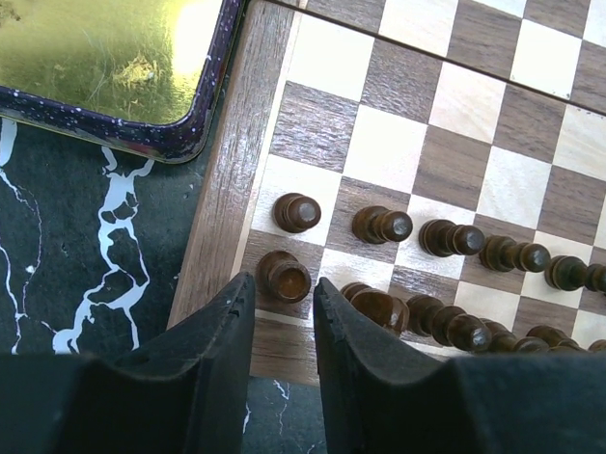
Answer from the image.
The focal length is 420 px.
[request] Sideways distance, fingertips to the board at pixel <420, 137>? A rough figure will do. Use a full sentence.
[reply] The off-center distance of the board at pixel <420, 137> from the gripper centerline is 56 mm to the right.
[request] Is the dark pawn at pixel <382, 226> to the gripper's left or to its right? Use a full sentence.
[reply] To grasp the dark pawn at pixel <382, 226>, the jaws have to slide right.
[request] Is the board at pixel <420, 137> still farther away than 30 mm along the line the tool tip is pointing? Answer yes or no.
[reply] yes
